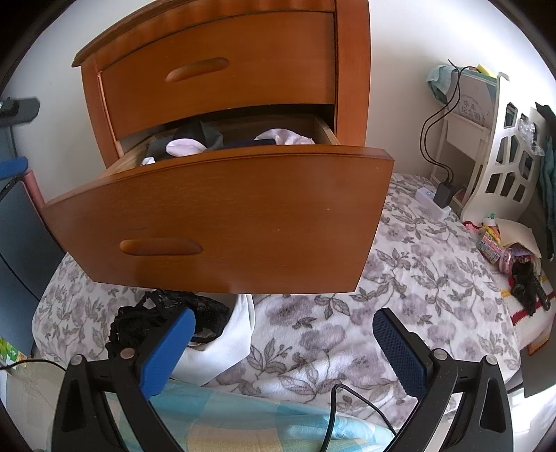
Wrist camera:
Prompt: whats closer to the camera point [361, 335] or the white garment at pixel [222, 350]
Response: the white garment at pixel [222, 350]

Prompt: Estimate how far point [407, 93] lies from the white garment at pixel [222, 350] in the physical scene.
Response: around 80.1 cm

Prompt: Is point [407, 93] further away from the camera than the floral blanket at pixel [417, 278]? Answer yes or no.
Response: yes

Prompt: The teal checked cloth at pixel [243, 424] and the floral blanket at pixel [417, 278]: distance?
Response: around 38.6 cm

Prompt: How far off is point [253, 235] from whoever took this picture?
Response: around 16.3 cm

